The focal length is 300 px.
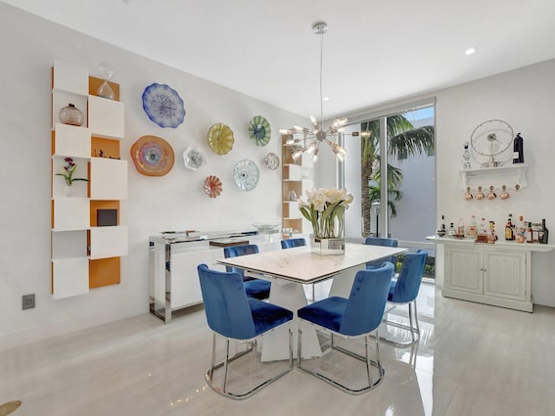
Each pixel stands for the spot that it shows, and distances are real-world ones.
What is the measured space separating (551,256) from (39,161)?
5586 millimetres

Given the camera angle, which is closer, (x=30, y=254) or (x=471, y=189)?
(x=30, y=254)

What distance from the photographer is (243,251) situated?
299 cm

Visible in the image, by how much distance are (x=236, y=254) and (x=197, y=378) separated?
110cm

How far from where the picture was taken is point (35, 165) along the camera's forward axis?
2743 mm

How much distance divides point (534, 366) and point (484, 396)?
2.35 ft

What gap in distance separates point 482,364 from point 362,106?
13.3ft

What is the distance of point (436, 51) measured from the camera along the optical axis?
330 centimetres

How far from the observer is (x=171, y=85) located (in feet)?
12.2

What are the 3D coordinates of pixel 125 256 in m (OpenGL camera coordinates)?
(-1.68, -0.54, -3.31)

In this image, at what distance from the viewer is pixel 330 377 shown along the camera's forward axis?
2.15 meters

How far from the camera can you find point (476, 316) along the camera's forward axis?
10.8ft

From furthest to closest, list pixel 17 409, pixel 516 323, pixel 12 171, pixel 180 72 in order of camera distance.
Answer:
pixel 180 72 > pixel 516 323 > pixel 12 171 > pixel 17 409

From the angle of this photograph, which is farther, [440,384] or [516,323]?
[516,323]

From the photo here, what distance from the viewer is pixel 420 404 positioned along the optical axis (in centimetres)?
185

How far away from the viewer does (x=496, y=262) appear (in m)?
3.61

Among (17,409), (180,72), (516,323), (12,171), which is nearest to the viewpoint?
(17,409)

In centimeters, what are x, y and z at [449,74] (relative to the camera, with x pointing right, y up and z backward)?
(224, 174, -389)

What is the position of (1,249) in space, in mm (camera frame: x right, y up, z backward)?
(-2374, -353, -2581)

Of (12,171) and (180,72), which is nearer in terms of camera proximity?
(12,171)

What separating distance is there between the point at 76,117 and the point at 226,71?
1821 mm

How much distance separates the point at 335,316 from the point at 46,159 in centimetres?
292

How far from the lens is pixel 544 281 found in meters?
3.57
